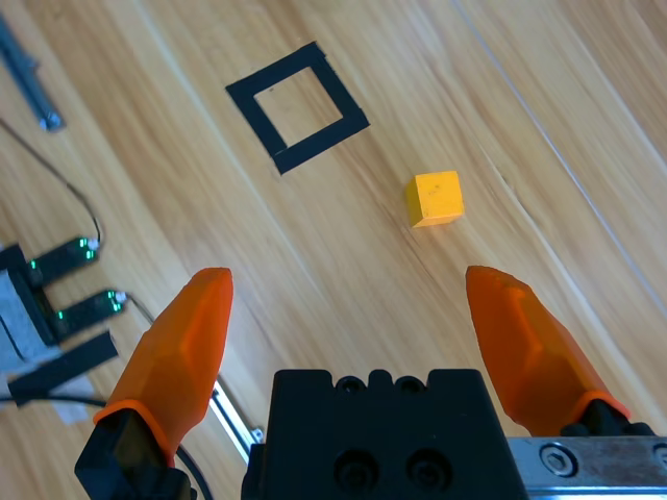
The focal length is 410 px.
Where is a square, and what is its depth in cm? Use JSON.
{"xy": [288, 156], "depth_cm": 38.8}
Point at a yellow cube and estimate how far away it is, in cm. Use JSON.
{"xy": [434, 193], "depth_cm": 35.9}
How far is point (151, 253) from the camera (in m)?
0.363
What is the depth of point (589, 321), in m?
0.402
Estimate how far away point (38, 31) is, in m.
0.376
